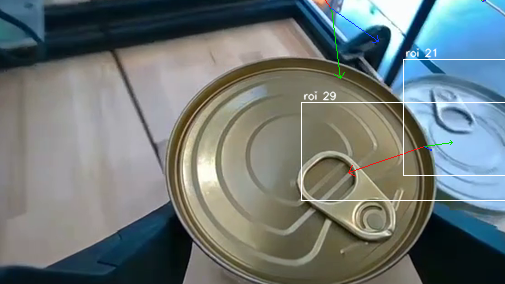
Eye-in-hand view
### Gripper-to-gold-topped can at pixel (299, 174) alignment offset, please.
2 mm to the left / 20 mm up.

